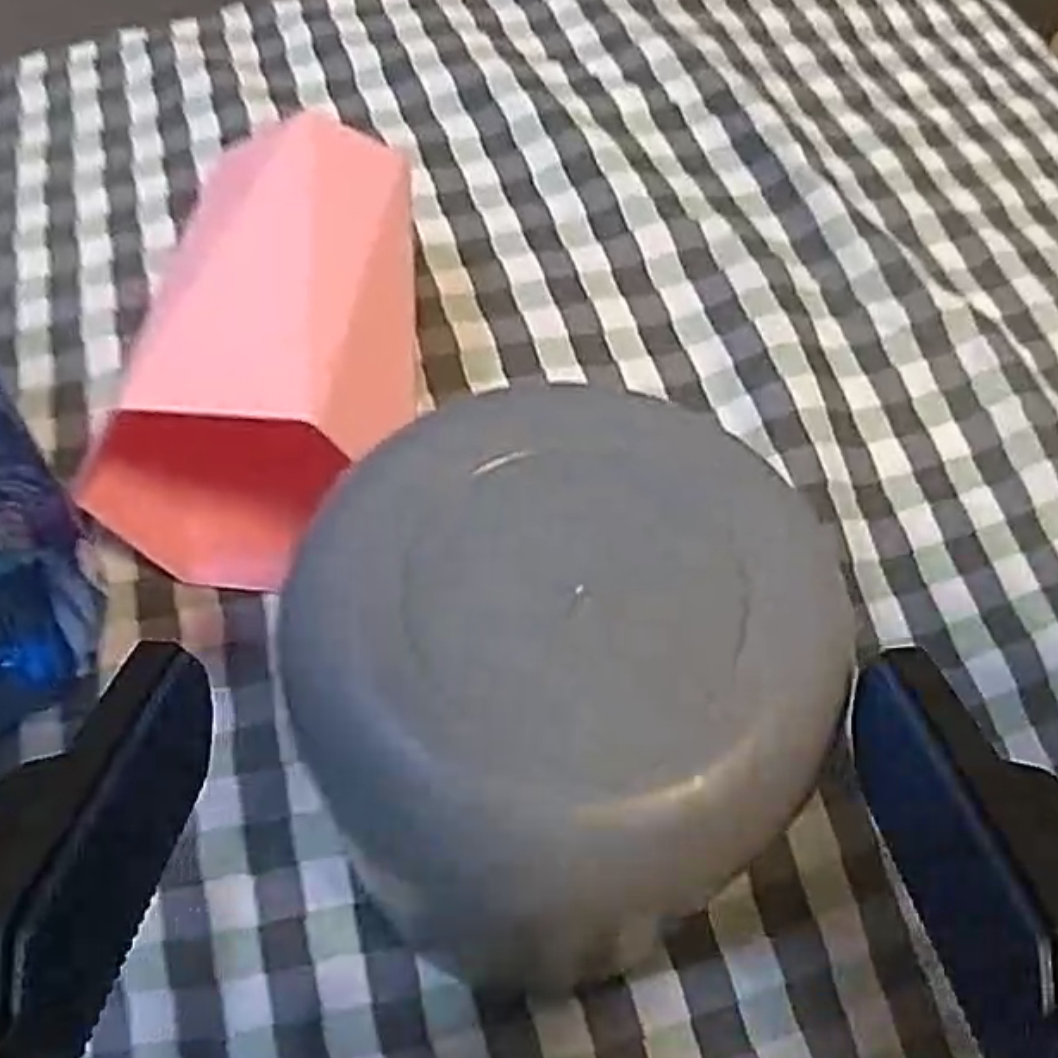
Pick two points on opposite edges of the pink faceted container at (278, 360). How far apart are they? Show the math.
Actual size: about 10.9 cm
Edge pixels: (185, 584), (381, 141)
Size in pixels = sqrt((381 - 185)^2 + (584 - 141)^2) = 484 px
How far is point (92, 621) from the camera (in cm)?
19.2
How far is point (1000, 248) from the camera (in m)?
0.295
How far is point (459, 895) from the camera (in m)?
0.101
